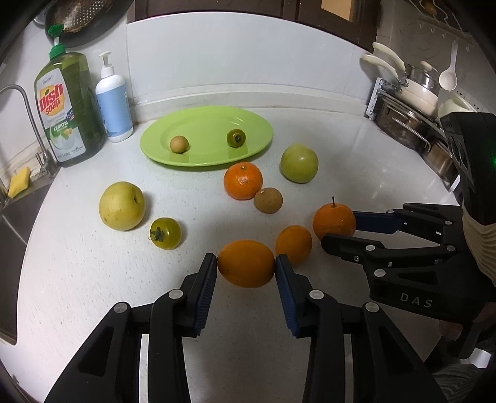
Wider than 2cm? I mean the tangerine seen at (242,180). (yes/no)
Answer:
Yes.
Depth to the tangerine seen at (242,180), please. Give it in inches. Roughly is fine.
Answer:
8in from the camera.
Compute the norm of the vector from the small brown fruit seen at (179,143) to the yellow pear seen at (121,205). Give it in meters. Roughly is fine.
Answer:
The distance is about 0.13m.
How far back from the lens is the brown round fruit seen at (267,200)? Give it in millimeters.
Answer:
Around 187mm.
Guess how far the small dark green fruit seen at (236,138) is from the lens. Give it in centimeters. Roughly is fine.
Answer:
Approximately 26cm.
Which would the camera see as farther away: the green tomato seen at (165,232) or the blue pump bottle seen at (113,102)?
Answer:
The blue pump bottle sits farther back.
